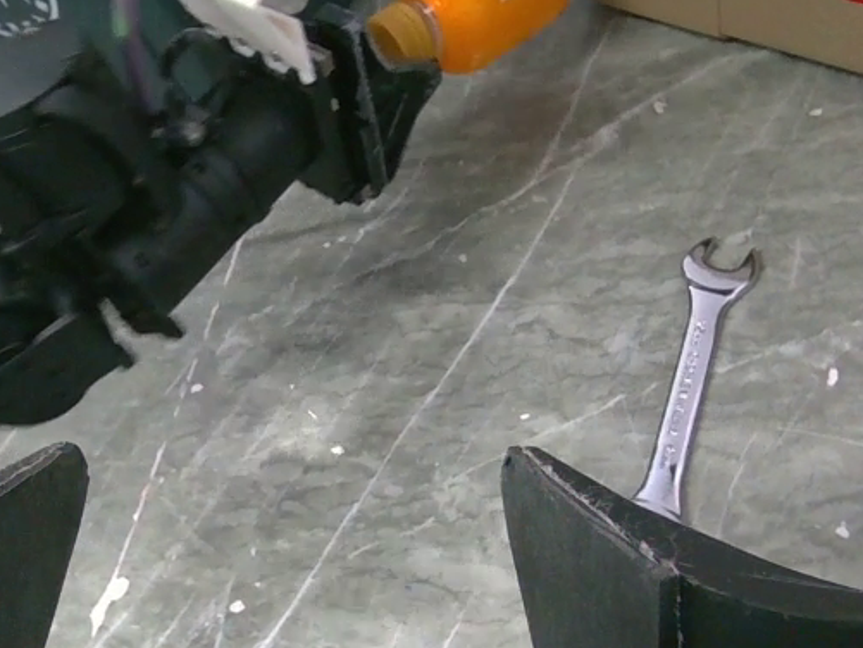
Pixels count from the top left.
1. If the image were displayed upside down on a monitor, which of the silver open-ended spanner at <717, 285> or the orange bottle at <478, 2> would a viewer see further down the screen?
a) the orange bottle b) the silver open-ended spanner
a) the orange bottle
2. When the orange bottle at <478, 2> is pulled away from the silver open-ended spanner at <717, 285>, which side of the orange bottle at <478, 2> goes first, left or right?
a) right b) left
b) left
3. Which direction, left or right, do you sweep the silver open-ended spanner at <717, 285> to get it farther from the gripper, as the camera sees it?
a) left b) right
b) right
